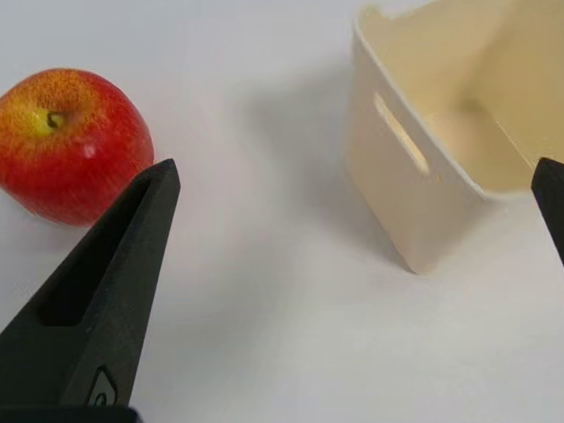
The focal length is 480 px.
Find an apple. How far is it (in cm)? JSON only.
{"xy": [64, 143], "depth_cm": 22.4}
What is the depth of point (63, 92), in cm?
23.5
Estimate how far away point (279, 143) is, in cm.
30.7
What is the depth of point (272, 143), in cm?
30.7
